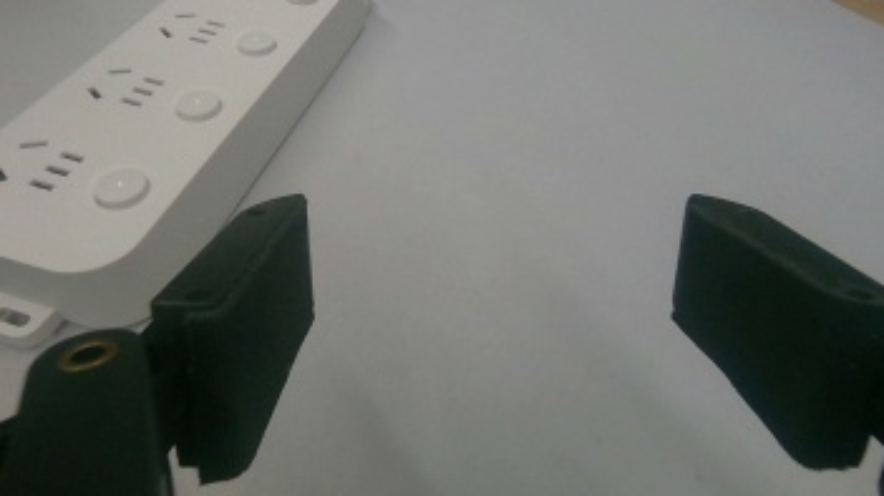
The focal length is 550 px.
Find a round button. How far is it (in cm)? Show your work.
Location: (124, 187)
Edges: (96, 188), (147, 188)
Span in the image = 147 - 96 = 51 px
Real span ≈ 1.5 cm
Distance = focal length · real span / span in the image = 550 · 1.5 / 51 = 16.2 cm
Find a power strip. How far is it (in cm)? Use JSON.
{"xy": [74, 212], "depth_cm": 15.8}
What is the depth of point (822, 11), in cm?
36.0
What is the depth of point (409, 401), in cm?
16.4
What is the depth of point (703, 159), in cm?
25.1
